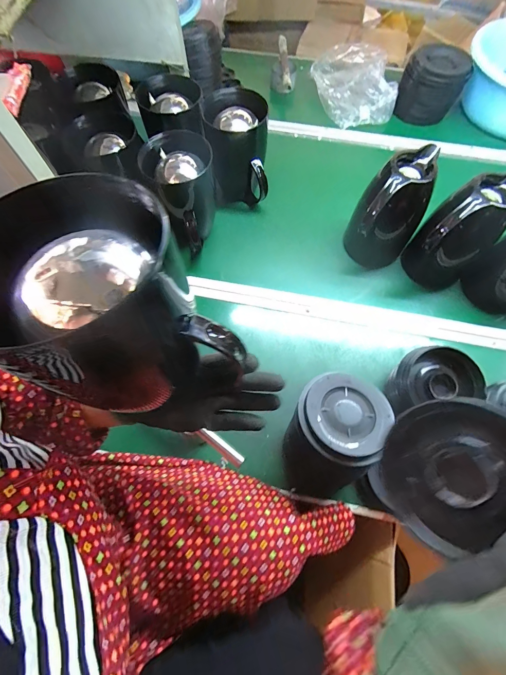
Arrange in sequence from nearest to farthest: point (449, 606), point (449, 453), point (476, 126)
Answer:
point (449, 606), point (449, 453), point (476, 126)

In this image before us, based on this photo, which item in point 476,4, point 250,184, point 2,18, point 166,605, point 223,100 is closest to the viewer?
point 166,605

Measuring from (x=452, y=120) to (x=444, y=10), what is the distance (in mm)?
1758

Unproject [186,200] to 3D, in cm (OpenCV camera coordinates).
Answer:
(-13.0, -26.7, 58.1)

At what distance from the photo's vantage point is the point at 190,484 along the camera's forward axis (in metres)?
0.413

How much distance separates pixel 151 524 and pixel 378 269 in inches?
24.73

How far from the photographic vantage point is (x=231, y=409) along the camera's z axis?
0.327m

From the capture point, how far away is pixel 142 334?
262 millimetres

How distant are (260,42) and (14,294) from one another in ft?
5.849

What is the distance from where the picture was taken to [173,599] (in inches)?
13.88

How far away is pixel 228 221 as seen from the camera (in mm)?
716

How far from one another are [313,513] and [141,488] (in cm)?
23.2

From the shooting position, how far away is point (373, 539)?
1.656 ft

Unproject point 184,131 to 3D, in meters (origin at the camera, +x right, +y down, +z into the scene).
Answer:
(-0.127, -0.384, 0.555)

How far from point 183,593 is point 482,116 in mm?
1251

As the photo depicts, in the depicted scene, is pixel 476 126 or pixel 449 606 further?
pixel 476 126

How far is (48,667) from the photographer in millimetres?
196

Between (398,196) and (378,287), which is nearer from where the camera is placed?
(398,196)

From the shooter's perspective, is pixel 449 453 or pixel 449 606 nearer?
pixel 449 606

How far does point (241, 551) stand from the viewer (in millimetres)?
345

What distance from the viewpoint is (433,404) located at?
0.274 metres

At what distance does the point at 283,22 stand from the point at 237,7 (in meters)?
0.199

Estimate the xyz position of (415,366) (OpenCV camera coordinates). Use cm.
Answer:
(26.3, 4.7, 48.0)
